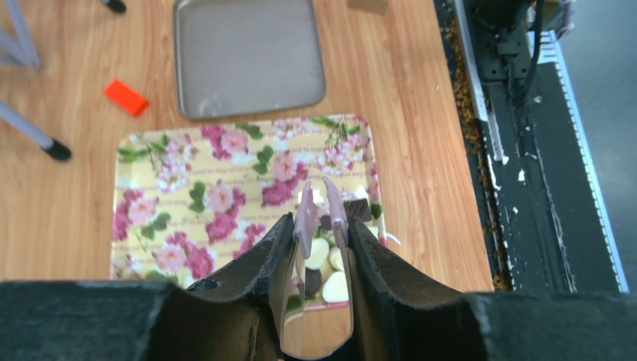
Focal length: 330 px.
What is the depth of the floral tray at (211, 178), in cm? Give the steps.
Actual span ≈ 29.7 cm
Opposite edges: (113, 215), (378, 186)
Apparent span = sqrt((378 - 113)^2 + (215 - 186)^2) = 267 px
Depth = focal length * actual span / apparent span = 330 * 29.7 / 267 = 36.7 cm
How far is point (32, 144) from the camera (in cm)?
38.8
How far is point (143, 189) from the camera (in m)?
0.374
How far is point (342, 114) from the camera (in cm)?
40.6
